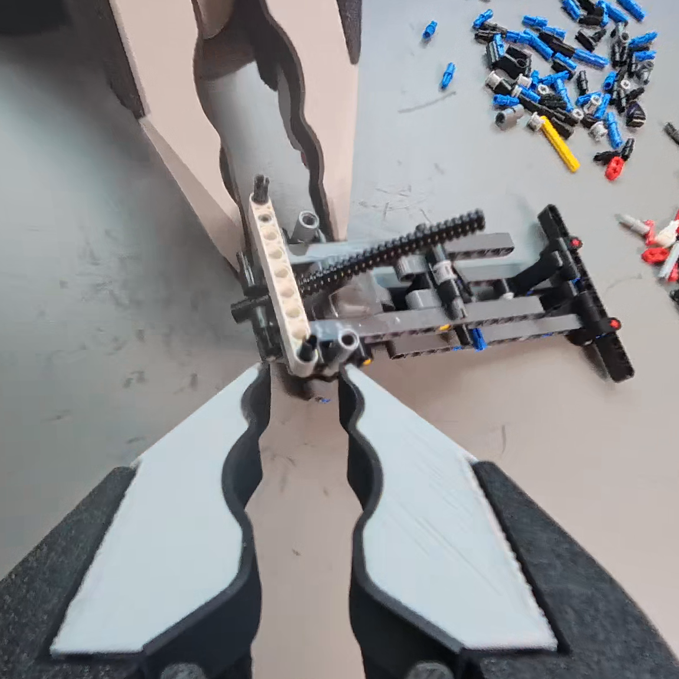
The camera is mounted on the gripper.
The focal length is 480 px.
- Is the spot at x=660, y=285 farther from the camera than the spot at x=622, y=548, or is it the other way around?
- the spot at x=660, y=285
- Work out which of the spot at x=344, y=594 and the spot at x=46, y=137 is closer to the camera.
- the spot at x=344, y=594
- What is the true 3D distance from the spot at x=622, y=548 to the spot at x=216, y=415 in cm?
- 20.9 centimeters
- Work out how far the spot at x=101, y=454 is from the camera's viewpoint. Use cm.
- 18.0 centimeters
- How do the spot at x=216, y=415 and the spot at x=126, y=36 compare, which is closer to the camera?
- the spot at x=216, y=415
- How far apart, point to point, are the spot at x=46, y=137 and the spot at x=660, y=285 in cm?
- 33.6 centimeters
